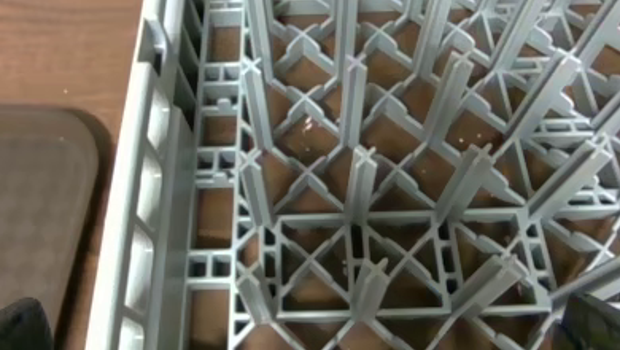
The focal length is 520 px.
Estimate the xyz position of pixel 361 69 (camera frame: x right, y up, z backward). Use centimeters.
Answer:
(2.6, 5.3, -25.7)

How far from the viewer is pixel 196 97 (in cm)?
33.6

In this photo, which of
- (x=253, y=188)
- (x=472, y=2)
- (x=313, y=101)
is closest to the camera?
(x=253, y=188)

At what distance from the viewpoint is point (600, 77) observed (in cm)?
34.4

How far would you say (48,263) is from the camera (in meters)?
0.31

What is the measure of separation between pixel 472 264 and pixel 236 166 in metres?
0.15

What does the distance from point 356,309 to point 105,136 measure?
20.3 centimetres

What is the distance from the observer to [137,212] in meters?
0.24

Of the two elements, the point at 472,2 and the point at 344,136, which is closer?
the point at 344,136

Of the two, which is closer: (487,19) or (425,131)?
(425,131)

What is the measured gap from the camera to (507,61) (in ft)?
1.12

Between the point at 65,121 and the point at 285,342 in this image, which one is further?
the point at 65,121

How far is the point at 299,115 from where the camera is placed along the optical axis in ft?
1.11

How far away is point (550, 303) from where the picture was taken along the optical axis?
28.0 cm

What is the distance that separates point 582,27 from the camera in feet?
1.21

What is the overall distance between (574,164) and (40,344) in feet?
0.80

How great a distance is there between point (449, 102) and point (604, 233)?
0.12 meters

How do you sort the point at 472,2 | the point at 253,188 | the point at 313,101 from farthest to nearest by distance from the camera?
1. the point at 472,2
2. the point at 313,101
3. the point at 253,188

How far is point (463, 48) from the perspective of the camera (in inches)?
14.03

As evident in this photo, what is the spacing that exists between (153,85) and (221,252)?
3.97 inches

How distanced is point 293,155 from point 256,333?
0.11 m

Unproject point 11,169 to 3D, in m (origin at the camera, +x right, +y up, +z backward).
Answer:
(-0.198, 0.004, -0.334)

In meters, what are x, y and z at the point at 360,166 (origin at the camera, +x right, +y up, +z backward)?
(0.024, 0.004, -0.253)
